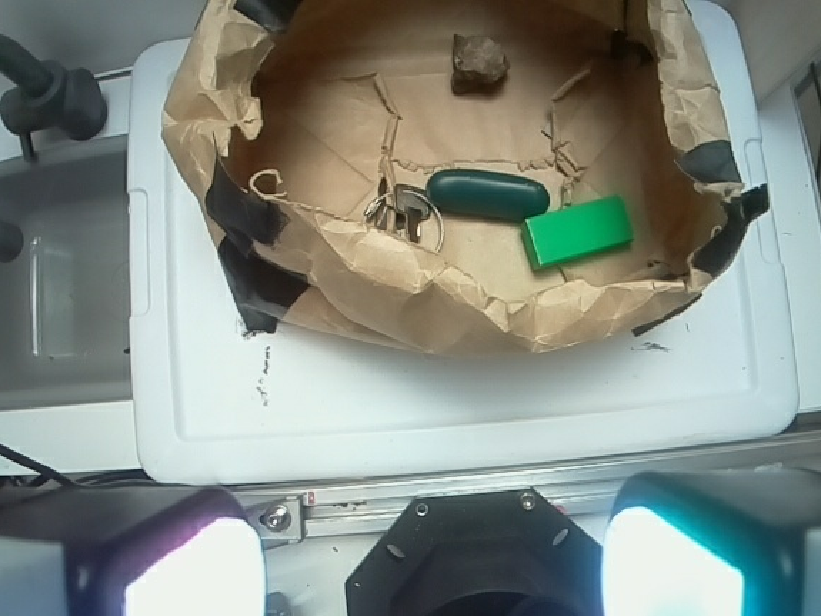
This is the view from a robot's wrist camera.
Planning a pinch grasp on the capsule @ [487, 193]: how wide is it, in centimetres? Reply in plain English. The estimated width of the capsule @ [487, 193] is 2.7 centimetres.
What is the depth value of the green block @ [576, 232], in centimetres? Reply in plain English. The distance from the camera to the green block @ [576, 232] is 27.6 centimetres.
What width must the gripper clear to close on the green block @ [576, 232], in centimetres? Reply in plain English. To grasp the green block @ [576, 232], the gripper must open about 3.2 centimetres.
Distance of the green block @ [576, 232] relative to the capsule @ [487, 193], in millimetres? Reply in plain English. From the capsule @ [487, 193] to the green block @ [576, 232] it is 57 millimetres.
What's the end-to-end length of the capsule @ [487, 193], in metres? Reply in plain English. The maximum extent of the capsule @ [487, 193] is roughly 0.074 metres.
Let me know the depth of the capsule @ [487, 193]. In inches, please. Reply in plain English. The camera is separated from the capsule @ [487, 193] by 11.0 inches.
